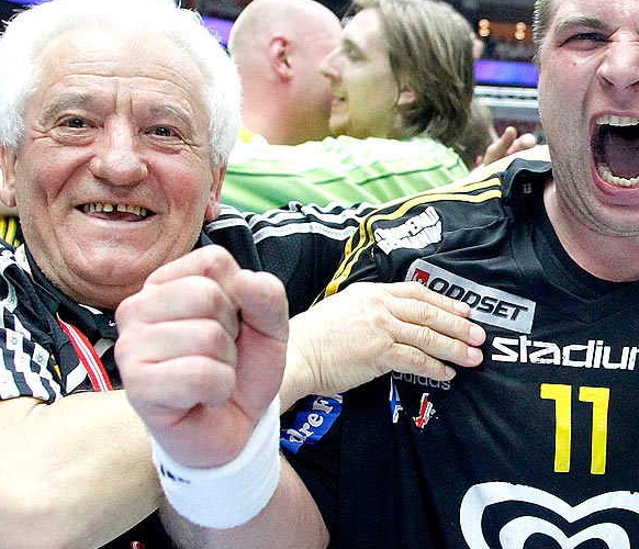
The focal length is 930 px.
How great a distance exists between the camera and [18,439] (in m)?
1.21

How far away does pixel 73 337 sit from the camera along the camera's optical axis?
147cm

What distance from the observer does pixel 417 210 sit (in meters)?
1.62

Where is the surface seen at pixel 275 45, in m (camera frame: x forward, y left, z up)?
(2.99, 0.13, 0.71)

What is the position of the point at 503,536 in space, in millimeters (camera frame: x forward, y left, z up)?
(1453, -294, -420)

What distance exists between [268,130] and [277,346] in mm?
2116

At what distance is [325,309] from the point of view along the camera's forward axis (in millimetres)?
1422

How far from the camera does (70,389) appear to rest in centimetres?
140

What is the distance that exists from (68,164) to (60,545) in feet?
2.02

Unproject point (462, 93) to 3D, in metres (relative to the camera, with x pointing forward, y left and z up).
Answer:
(2.86, -0.44, 0.55)

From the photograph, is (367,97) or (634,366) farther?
(367,97)

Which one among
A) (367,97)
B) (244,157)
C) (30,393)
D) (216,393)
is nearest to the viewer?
(216,393)

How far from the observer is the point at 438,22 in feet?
9.33

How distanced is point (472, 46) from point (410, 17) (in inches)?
11.4

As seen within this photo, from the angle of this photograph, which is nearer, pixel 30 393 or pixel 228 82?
pixel 30 393

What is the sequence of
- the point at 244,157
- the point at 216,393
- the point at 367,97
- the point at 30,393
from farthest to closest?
1. the point at 367,97
2. the point at 244,157
3. the point at 30,393
4. the point at 216,393

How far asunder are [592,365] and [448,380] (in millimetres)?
237

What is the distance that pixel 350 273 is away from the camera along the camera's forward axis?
1.58 meters

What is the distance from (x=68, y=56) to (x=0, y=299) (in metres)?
0.39

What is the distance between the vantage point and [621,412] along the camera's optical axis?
145 cm

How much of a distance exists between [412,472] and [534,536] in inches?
8.7

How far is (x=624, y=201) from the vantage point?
4.77 feet
